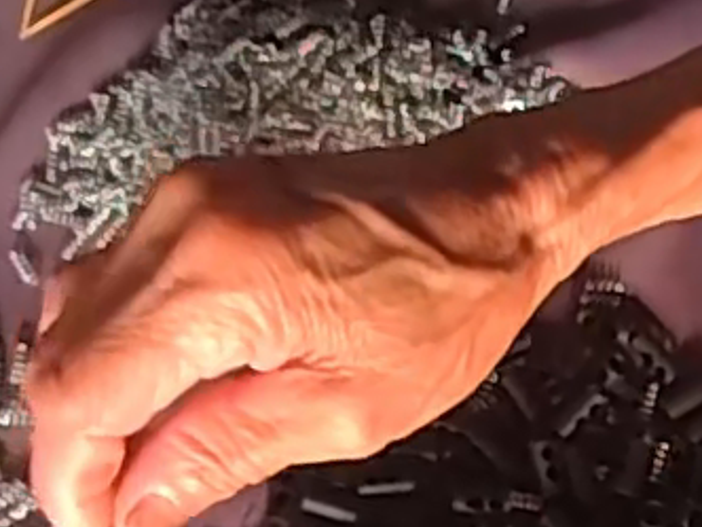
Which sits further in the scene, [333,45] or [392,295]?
[333,45]

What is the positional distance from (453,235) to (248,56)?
205 millimetres

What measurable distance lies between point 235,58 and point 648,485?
0.649ft

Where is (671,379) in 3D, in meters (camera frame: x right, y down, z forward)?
(0.103, 0.037, 0.388)

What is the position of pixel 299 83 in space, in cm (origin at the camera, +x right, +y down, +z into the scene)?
(-1.8, -6.1, 41.8)

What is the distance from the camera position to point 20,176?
42.7 centimetres

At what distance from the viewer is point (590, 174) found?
253mm

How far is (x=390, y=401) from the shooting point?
0.231m

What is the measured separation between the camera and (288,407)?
0.232m

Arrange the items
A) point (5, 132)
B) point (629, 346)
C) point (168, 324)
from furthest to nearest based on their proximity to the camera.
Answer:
point (5, 132) > point (629, 346) > point (168, 324)

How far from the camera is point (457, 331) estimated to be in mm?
235

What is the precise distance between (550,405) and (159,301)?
19.7 cm

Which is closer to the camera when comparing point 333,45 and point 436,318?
point 436,318

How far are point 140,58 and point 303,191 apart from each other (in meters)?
0.237

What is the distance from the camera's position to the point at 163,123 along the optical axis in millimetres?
425

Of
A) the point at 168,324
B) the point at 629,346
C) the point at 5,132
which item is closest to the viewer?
the point at 168,324

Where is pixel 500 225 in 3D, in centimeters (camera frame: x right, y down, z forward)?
(3.0, -0.8, 24.3)

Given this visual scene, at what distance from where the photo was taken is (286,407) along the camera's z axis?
0.232m

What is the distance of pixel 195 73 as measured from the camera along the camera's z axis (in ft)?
1.392

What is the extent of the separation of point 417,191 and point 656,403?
0.179 m

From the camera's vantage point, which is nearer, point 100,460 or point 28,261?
point 100,460

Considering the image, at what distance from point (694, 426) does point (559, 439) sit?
46mm

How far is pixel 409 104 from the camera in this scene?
423 mm
